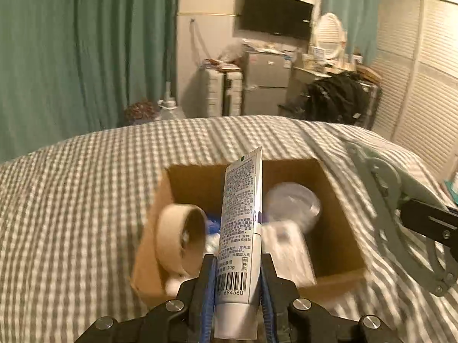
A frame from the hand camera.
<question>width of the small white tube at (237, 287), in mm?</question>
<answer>About 20 mm.</answer>
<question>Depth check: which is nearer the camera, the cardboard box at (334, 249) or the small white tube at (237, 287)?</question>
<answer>The small white tube is in front.</answer>
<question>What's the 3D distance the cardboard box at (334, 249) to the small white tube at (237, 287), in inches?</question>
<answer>About 7.3 in.</answer>
